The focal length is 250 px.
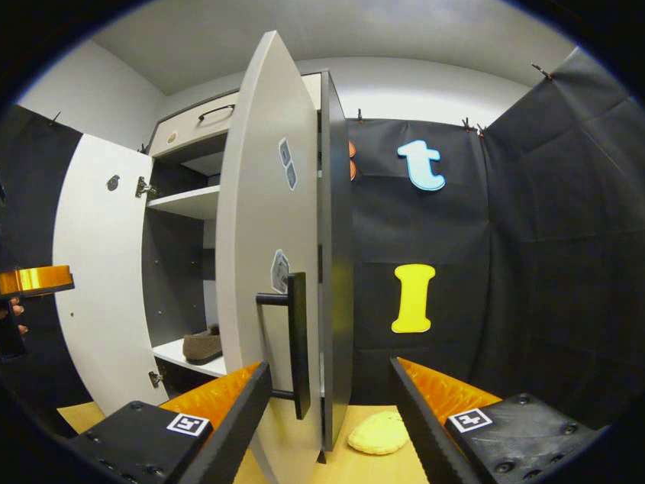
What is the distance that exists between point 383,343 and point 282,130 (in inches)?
35.84

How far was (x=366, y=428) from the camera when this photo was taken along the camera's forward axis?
1.532 feet

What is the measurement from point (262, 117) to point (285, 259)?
0.504 ft

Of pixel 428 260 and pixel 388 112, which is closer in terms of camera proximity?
pixel 428 260

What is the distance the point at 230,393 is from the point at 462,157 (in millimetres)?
1177

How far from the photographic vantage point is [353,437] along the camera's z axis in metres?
0.435

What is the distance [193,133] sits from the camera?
50.6cm

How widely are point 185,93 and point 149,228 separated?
212.2cm

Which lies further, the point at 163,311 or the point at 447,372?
the point at 447,372

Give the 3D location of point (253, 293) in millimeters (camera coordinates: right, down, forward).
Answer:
(-49, 41, 165)

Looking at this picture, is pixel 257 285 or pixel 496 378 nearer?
pixel 257 285

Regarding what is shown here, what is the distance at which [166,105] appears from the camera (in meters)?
1.670

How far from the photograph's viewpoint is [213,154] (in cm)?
63.1

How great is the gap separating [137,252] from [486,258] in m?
1.201

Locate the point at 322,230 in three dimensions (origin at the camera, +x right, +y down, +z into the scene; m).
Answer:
(0.000, -0.020, 0.371)

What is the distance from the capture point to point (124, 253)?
0.458 m

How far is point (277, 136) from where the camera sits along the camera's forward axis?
0.719ft

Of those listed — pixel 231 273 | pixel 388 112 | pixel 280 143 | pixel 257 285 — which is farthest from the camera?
pixel 388 112

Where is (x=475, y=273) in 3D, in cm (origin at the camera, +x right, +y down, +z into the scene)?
(61.3, 13.6, 83.3)

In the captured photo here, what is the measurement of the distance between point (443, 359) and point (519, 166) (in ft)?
3.179

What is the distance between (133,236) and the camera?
49.3 cm

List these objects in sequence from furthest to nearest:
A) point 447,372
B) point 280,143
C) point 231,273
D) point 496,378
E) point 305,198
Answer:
point 447,372
point 496,378
point 305,198
point 280,143
point 231,273

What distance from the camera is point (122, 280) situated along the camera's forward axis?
44.2 cm
